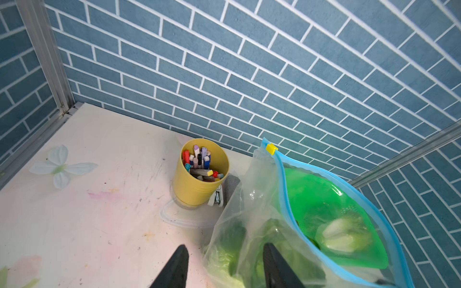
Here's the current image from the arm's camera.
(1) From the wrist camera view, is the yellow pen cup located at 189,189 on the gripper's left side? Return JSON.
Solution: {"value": true}
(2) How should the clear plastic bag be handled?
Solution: Grip it gently and avoid tearing it.
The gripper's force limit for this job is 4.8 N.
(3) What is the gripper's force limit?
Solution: 4.8 N
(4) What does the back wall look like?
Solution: It has a blue-grey brick pattern with pale lines.
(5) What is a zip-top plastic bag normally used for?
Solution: It is used to store things and keep them sealed.
